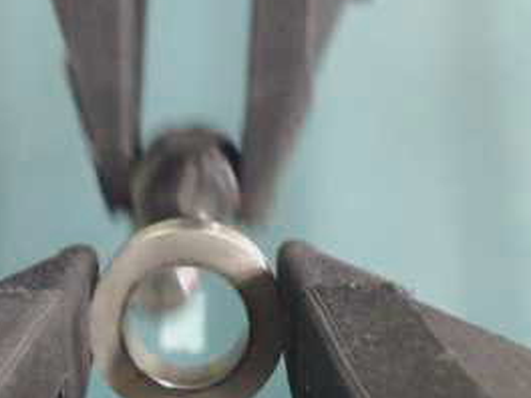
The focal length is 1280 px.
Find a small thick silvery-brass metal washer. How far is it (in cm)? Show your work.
Position in the image: (171, 390)
Opposite edges: (91, 320), (282, 320)
Apparent size = 282 - 91 = 191 px
True size ≈ 2.2 cm
Distance = focal length × true size / apparent size = 1280 × 2.2 / 191 = 14.7 cm
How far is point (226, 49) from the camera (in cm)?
41.0
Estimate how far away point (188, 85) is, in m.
0.399
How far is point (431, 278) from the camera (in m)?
0.362
